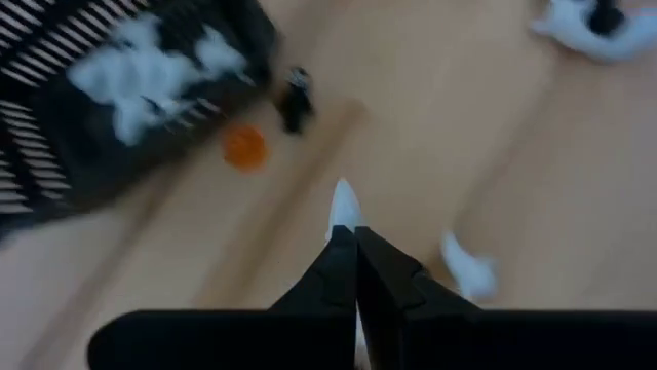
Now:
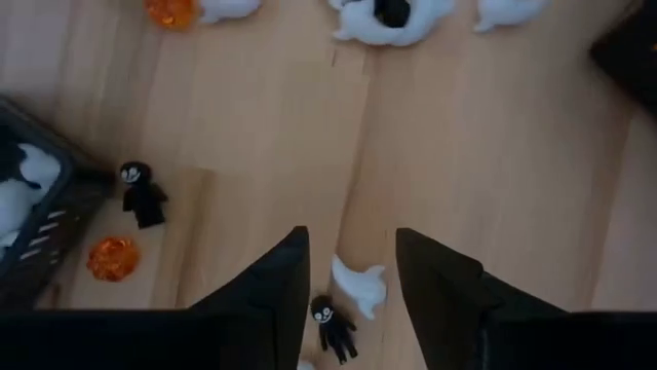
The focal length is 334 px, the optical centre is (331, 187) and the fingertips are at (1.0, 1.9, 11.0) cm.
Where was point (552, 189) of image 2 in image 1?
out of view
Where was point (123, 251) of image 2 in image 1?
[259, 144]
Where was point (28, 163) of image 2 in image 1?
[211, 45]
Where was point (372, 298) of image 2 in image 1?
[476, 283]
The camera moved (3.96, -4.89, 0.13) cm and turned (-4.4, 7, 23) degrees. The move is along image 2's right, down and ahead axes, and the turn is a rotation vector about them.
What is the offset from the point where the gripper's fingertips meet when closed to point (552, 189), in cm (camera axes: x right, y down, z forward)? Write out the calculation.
Same point in image 1: out of view, so can't triangulate
Depth by eye ≈ 17.4 cm
Right of the camera ≈ 11.7 cm
Down from the camera ≈ 0.1 cm
Offset = (right, down, depth) - fingertips = (11.7, 0.1, 17.4) - (1.0, 1.9, 11.0) = (10.7, -1.8, 6.4) cm
Is that point where the fingertips would close? no
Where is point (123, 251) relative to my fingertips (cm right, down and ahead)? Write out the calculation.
Same point in image 1: (259, 144)
Lens distortion: small
With the camera's turn undone = (259, 144) rotated by (4.4, -7, -23) degrees = (198, 158)
Parallax in y = 158 - 251 = -93 px
Pixels from centre = 158 - 187 = -29 px
Depth = (focal length · move down - pixels from centre · move ahead) / parallax = (334 · (-4.89) - (-29) · 0.13) / (-93) = (-1633.26 - (-3.77)) / (-93) = -1629.49 / (-93) = 17.5 cm
Right of the camera = (x - centre x) · depth / focal length = (123 - 331) · 17.5 / 334 = -10.9 cm
Down from the camera = (y - centre y) · depth / focal length = (251 - 187) · 17.5 / 334 = 3.4 cm
Offset = (right, down, depth) - fingertips = (-10.9, 3.4, 17.5) - (1.0, 1.9, 11.0) = (-11.9, 1.5, 6.5) cm
Is that point where the fingertips would close? no
